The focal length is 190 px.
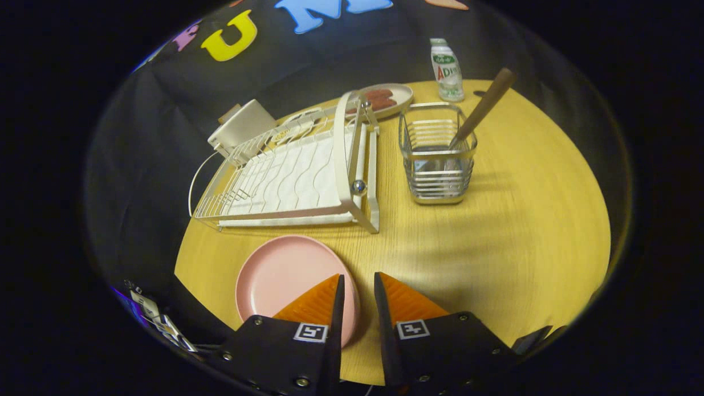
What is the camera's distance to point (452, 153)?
13.8 centimetres

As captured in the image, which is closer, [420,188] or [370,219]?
[420,188]

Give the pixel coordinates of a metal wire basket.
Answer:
[440,158]

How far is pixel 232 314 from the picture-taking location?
0.665 feet

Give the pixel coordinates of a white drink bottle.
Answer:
(447, 70)

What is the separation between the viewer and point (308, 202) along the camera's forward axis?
0.29 metres

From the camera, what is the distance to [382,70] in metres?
0.47

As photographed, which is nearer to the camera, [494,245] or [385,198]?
[494,245]

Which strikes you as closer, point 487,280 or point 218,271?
point 487,280

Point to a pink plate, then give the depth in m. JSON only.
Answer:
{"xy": [284, 278], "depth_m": 0.213}

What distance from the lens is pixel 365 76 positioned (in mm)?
504

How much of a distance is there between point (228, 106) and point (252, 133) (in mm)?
391

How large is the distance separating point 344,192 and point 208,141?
0.55m

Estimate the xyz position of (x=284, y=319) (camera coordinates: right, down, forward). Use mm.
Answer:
(-33, 66, 66)

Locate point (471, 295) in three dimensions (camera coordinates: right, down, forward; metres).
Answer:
(0.112, 0.105, 0.126)

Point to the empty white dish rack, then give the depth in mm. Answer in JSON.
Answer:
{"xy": [295, 172], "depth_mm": 364}

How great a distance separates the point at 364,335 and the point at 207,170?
1.14 meters

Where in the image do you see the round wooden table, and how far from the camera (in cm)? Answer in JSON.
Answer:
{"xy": [500, 235], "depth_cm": 15.2}

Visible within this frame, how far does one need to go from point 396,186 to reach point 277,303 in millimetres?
244

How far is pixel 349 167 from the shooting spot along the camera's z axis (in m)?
0.17

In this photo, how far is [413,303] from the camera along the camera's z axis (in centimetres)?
8.8

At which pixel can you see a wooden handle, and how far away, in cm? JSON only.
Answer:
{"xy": [484, 107], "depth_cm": 10.1}

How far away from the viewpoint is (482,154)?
228 mm
